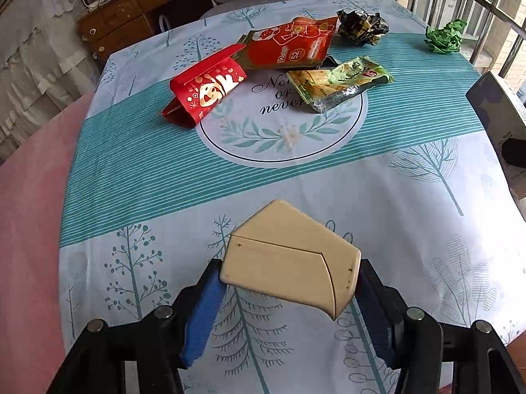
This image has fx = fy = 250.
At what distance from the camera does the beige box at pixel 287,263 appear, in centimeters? 10.0
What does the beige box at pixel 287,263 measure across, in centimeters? 3.8
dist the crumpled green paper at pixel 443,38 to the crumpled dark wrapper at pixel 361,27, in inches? 5.7
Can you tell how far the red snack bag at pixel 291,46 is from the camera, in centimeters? 25.5
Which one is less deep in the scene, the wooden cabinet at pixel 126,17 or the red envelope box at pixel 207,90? red envelope box
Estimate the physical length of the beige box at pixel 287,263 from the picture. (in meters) 0.057
